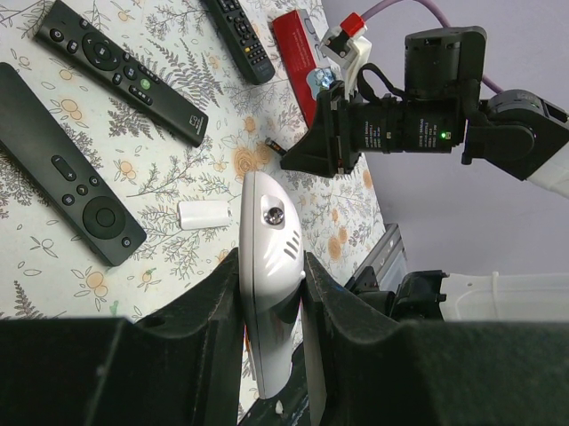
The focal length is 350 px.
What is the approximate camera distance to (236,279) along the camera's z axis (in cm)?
10.8

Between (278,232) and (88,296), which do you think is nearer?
(278,232)

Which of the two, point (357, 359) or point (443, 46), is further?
point (443, 46)

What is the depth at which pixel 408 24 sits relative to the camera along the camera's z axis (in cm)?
63.5

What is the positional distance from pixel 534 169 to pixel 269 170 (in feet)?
0.92

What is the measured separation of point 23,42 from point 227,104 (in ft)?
0.66

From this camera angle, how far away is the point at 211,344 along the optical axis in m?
0.07

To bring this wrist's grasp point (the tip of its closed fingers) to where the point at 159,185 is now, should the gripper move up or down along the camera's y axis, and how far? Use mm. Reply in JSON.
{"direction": "up", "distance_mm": 46}

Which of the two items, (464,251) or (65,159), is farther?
(464,251)

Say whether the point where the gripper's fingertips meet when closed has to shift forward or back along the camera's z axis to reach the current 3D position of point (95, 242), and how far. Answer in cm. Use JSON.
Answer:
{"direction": "forward", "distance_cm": 9.9}

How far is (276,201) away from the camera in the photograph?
0.11m

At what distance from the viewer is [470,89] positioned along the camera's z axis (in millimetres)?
319

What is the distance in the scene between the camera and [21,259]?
22.2 cm

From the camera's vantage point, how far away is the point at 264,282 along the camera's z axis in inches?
3.91

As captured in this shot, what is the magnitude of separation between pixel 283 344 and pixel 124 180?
219 millimetres

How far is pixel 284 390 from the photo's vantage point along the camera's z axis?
413 mm

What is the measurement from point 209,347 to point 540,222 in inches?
30.12

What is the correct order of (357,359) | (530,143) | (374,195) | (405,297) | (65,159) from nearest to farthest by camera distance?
(357,359) → (65,159) → (530,143) → (405,297) → (374,195)

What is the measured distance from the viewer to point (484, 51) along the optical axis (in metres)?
0.30

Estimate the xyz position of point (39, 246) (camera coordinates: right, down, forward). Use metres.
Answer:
(-0.159, 0.020, 0.231)

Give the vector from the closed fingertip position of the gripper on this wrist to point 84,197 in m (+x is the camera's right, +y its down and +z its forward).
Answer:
(-0.136, -0.031, 0.096)

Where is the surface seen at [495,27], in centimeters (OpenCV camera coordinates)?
(36.4, -31.6, 57.4)

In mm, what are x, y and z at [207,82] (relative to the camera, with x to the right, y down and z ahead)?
(-77, -146, 381)

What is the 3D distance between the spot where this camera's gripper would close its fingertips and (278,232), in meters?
0.05

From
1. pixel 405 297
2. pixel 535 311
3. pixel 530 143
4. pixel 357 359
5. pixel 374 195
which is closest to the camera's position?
pixel 357 359

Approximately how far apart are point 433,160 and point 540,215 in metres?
0.21

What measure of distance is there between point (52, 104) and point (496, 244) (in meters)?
0.77
